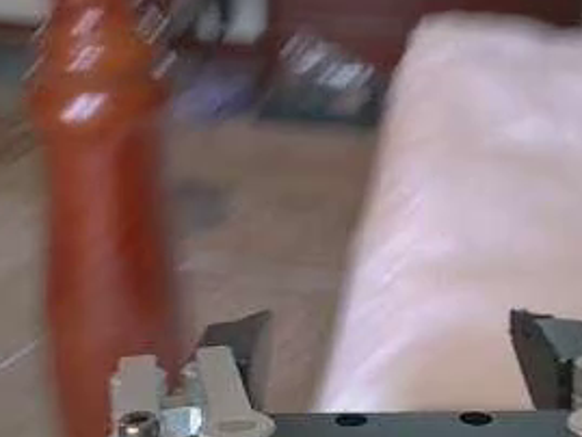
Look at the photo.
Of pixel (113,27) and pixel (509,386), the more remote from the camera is pixel (509,386).
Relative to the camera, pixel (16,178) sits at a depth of 2.44 m.
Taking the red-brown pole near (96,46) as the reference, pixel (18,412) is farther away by 1.06 m.
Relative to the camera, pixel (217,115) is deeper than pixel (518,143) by 1.89 m.
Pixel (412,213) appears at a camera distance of 0.85 m.
